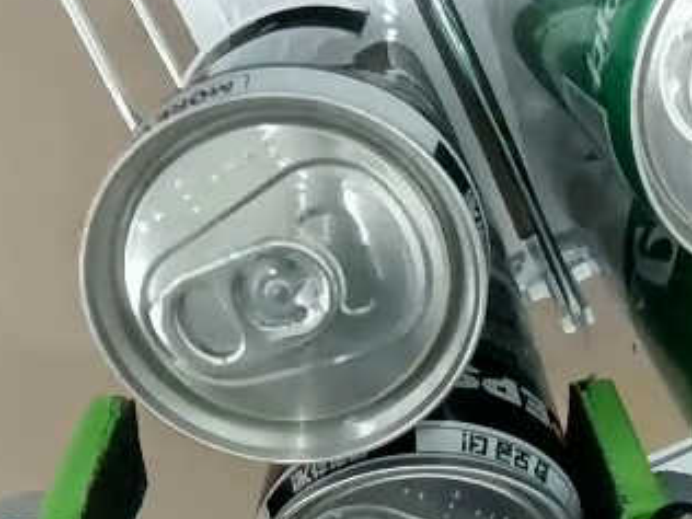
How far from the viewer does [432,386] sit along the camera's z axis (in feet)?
0.350

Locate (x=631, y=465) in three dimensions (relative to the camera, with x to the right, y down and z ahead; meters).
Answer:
(0.046, 0.033, 0.119)

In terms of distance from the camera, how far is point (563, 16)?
13.4cm

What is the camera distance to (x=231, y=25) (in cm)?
22.4

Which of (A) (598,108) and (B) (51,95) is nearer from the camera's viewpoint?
(A) (598,108)

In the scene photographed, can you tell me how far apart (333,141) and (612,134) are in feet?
0.127

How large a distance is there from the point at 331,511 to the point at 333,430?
0.018 metres

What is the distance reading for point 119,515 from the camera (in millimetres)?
127

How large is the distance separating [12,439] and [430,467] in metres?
0.241

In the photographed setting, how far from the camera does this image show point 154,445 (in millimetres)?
295

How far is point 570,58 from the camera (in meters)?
0.125

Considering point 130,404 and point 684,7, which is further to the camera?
point 130,404

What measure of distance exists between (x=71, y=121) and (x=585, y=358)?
195mm

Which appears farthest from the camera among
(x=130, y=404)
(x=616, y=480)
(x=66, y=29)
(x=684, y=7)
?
(x=66, y=29)

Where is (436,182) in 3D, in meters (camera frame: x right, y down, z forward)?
(0.011, -0.009, 0.097)

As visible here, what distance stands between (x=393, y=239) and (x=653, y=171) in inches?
1.41

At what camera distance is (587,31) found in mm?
115

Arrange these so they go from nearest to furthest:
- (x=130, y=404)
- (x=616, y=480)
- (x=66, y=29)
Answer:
(x=616, y=480), (x=130, y=404), (x=66, y=29)

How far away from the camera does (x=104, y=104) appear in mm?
244

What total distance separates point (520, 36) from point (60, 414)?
0.719 ft

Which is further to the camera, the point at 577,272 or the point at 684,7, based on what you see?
the point at 577,272

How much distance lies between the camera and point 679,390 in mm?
130

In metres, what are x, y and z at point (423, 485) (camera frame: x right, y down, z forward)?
(0.012, 0.034, 0.116)
